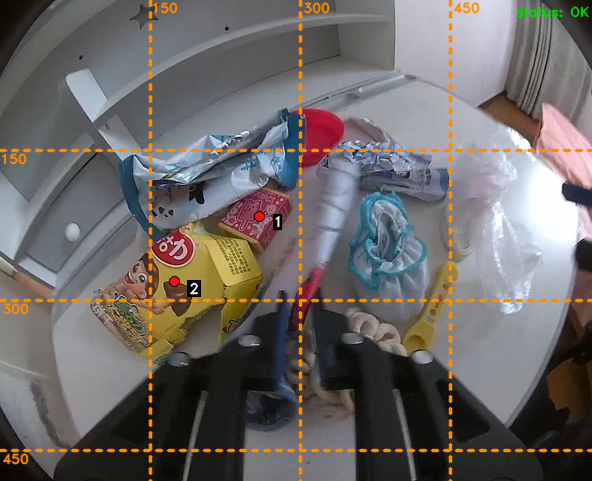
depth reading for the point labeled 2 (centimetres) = 13.5
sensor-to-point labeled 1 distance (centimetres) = 17.8
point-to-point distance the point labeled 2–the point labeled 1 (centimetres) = 8.2
